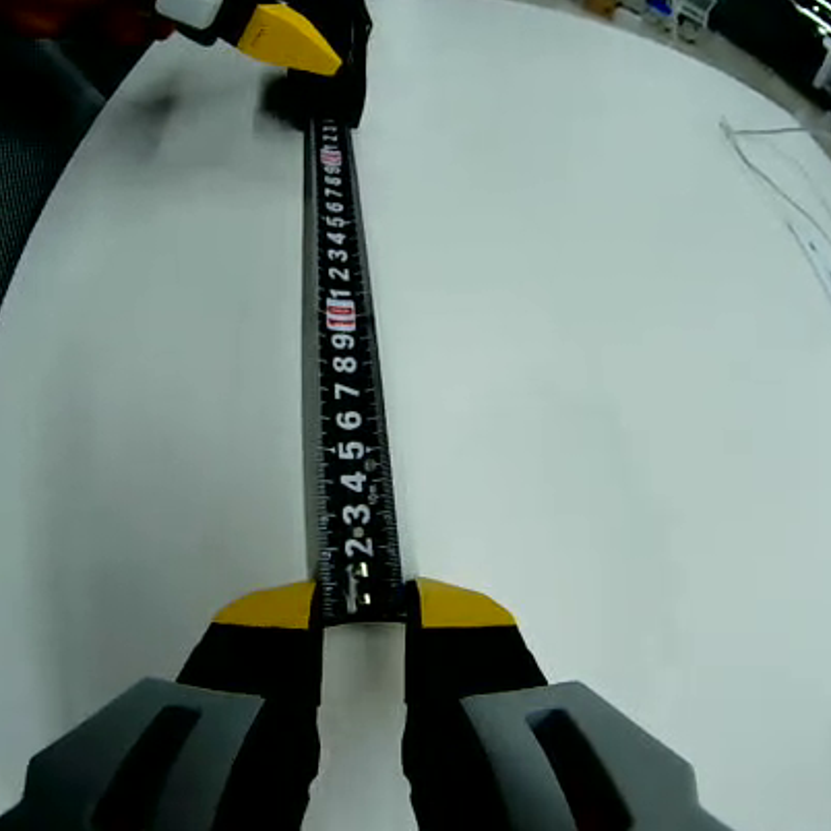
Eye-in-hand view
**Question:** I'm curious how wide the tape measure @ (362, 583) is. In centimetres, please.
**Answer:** Around 2.1 cm across.

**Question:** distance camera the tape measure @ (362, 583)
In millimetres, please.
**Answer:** That's 104 mm.

